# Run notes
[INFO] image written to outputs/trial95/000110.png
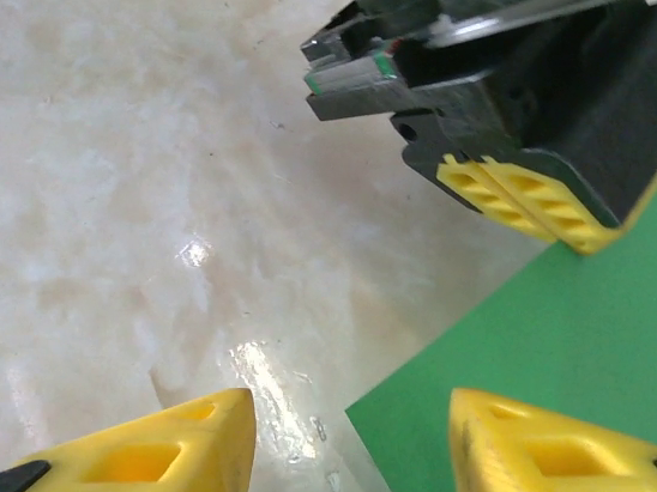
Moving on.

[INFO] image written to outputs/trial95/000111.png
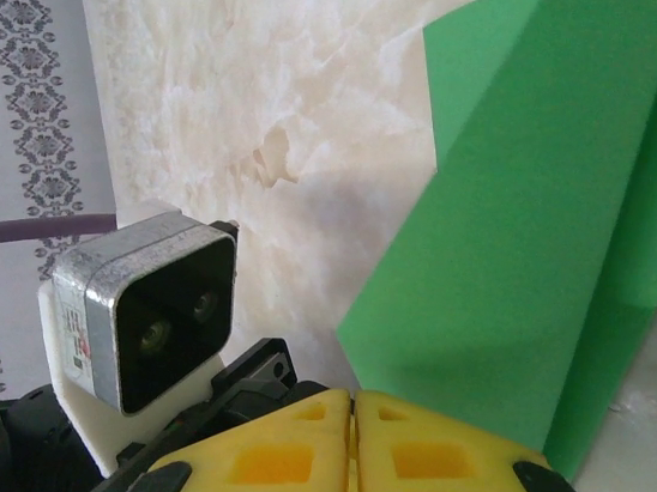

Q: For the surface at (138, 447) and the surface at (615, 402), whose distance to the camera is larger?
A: The surface at (138, 447)
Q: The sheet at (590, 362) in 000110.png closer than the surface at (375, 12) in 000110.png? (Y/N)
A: N
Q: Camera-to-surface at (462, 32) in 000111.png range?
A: 0.118 m
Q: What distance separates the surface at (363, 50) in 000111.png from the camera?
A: 0.154 m
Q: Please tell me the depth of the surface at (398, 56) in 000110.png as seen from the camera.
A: 0.102 m
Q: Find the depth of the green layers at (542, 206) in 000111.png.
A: 0.096 m
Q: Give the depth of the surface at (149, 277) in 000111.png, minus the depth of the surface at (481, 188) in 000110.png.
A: -0.021 m
